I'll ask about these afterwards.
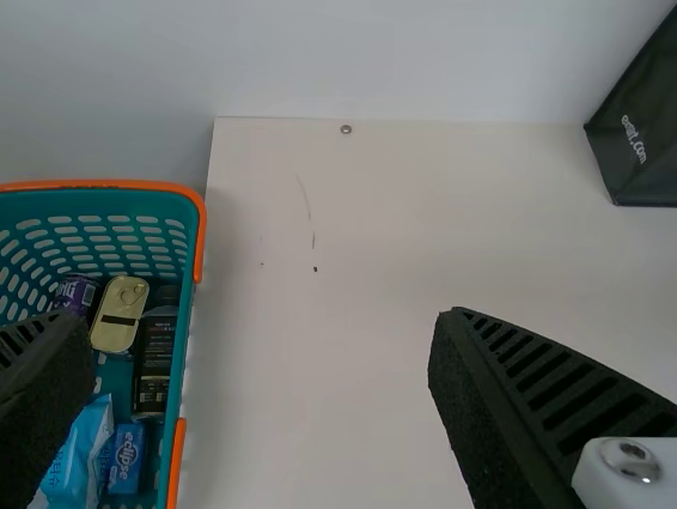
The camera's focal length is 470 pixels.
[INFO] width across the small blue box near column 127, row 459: 35 mm.
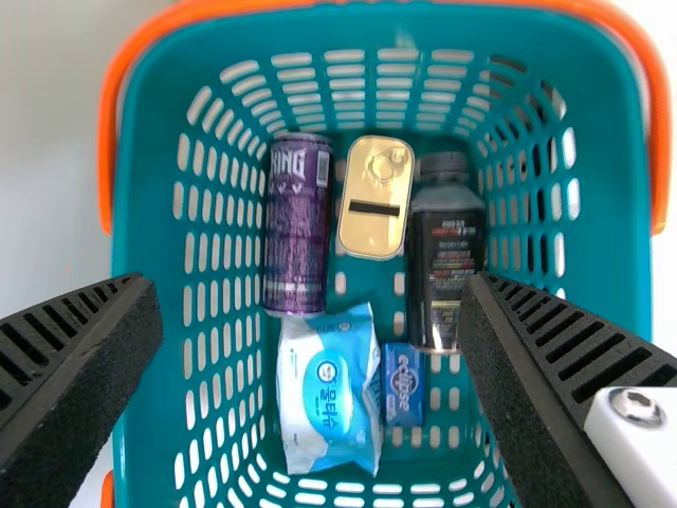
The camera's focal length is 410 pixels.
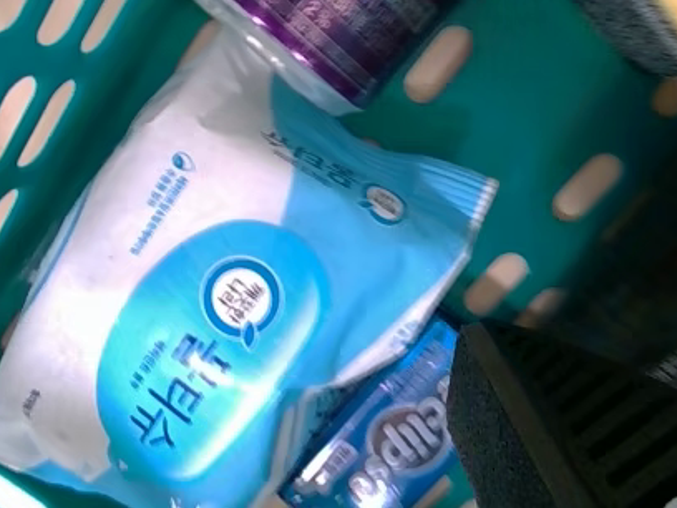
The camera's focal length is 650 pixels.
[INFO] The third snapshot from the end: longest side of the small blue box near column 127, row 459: 75 mm.
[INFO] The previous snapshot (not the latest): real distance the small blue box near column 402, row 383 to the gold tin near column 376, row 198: 168 mm.
